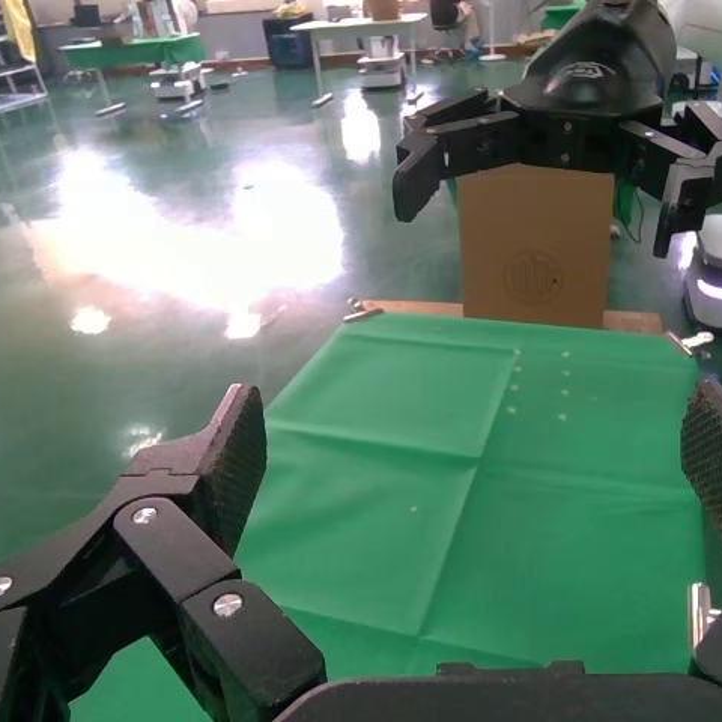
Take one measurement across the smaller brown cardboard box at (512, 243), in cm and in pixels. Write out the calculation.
Physical size ~ 39.2 cm
Edge pixels: (460, 241), (609, 249)
Apparent size = sqrt((609 - 460)**2 + (249 - 241)**2) = 149 px
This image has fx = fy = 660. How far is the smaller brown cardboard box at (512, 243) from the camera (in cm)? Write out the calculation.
Depth = focal length * physical size / apparent size = 660 * 39.2 / 149 = 173.6 cm
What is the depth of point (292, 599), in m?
0.661
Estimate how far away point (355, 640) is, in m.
0.622
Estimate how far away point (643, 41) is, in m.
0.323
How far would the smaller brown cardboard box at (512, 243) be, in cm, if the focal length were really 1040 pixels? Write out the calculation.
Depth = focal length * physical size / apparent size = 1040 * 39.2 / 149 = 273.6 cm
